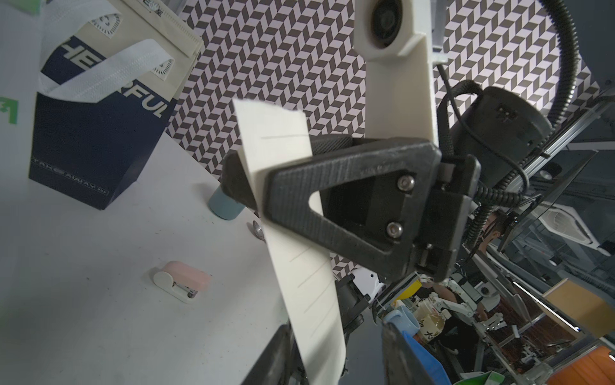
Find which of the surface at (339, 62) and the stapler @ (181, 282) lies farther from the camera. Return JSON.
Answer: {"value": "surface at (339, 62)"}
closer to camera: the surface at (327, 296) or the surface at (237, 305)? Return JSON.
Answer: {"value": "surface at (327, 296)"}
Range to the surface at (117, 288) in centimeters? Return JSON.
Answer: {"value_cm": 27.0}
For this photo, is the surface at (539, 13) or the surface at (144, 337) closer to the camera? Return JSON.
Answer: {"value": "surface at (144, 337)"}
